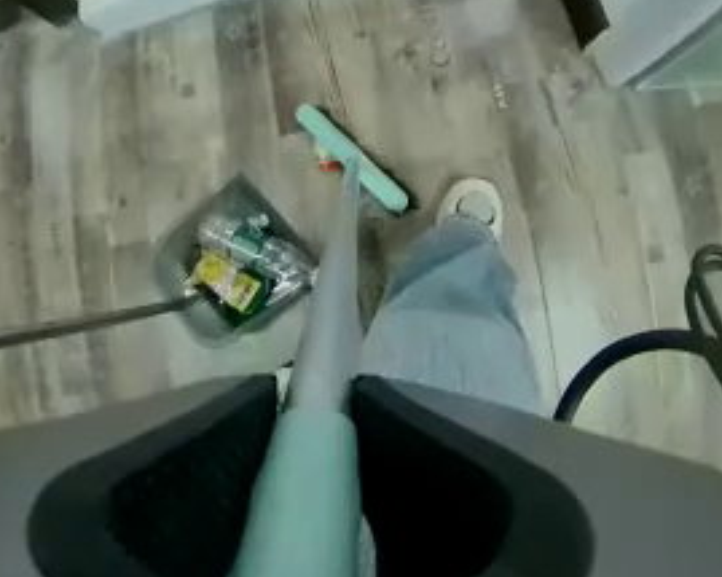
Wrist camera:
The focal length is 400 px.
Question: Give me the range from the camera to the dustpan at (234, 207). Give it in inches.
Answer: Somewhere near 27.8 inches.

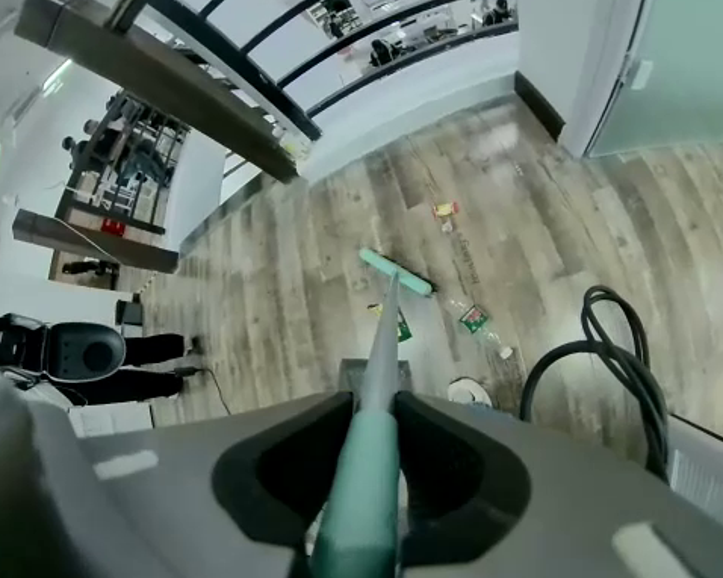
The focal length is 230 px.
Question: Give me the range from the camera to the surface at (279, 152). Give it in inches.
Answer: Somewhere near 34.5 inches.

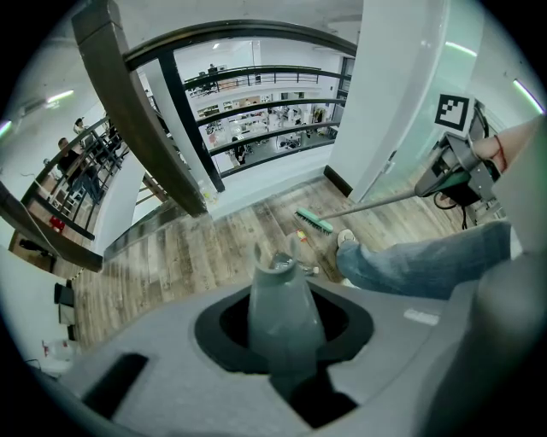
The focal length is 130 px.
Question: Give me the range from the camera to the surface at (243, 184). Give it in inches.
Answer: Somewhere near 35.0 inches.

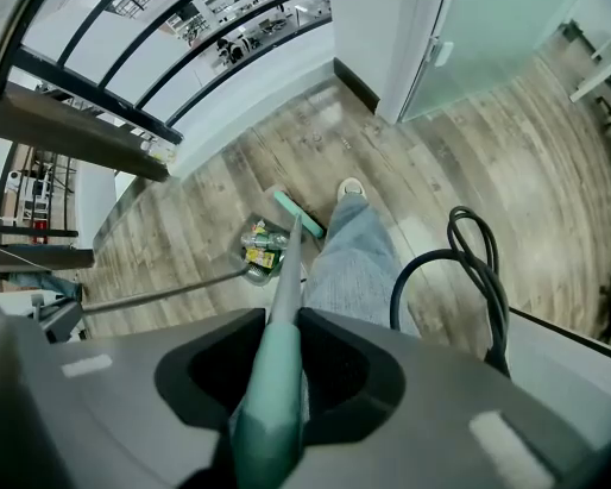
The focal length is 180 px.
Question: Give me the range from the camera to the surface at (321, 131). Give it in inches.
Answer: Somewhere near 26.7 inches.

